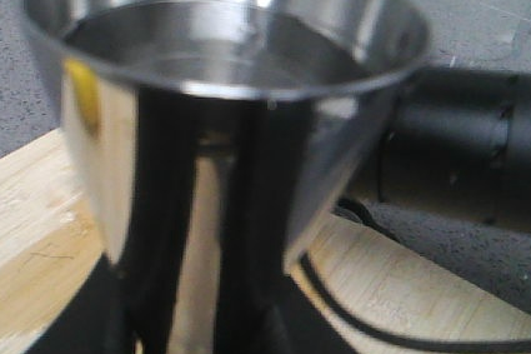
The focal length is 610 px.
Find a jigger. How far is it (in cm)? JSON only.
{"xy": [224, 76], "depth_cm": 10.0}
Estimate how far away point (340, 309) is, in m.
0.280
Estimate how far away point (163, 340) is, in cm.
7.8
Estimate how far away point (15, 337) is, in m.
0.256
